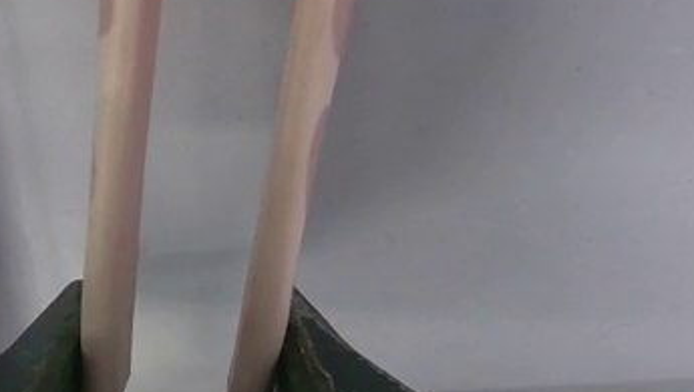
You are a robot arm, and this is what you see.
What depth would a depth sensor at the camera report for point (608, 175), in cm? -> about 15.8 centimetres
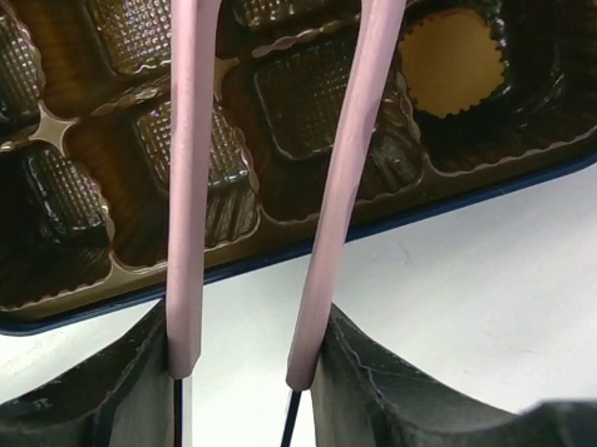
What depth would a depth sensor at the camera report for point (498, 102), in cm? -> about 15.9 centimetres
